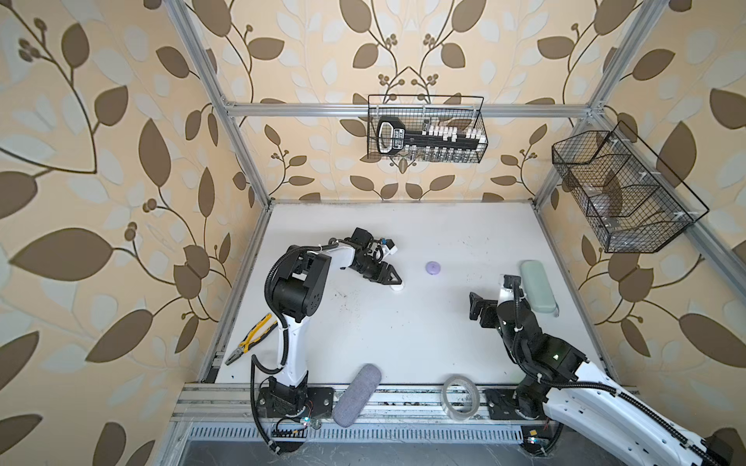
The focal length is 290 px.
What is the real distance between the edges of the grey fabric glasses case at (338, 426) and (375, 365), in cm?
16.5
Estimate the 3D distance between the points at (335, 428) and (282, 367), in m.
0.243
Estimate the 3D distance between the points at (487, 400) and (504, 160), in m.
0.824
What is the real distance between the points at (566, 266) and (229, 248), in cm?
123.7
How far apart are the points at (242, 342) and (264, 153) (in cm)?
67.4
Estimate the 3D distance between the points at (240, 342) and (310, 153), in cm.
68.0
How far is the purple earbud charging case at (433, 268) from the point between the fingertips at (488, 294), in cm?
24.4
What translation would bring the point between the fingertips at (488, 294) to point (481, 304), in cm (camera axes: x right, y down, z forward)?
-4.8, 0.6, -8.5
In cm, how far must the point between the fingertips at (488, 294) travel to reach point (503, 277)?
11.8
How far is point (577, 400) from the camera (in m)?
0.605
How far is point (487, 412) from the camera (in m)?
0.741
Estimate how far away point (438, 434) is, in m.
0.712
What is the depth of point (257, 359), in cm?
73.5
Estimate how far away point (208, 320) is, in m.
0.893
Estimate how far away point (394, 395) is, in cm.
77.6
